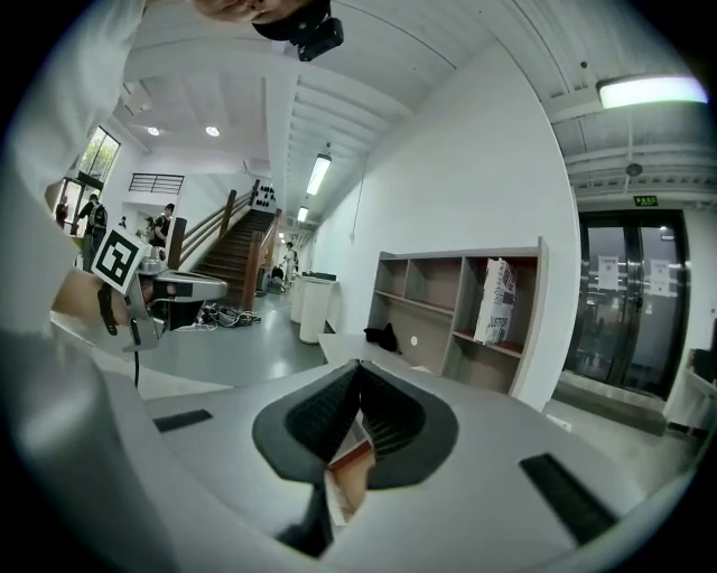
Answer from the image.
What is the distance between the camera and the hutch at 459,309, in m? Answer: Around 0.57 m
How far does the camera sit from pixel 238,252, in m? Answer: Around 3.42 m
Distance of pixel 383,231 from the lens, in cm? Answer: Around 141 cm
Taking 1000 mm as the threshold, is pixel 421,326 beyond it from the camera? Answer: Nope
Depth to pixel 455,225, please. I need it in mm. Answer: Around 761 mm
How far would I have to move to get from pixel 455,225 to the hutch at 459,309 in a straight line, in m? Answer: Around 0.44 m
